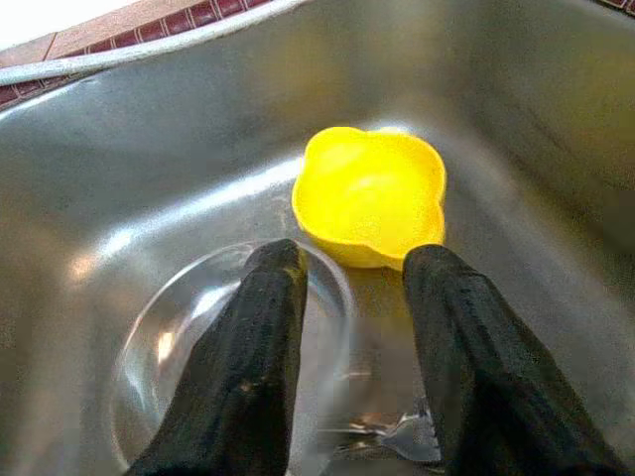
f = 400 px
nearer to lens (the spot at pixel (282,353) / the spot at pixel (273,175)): the spot at pixel (282,353)
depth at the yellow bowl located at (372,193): 302 millimetres
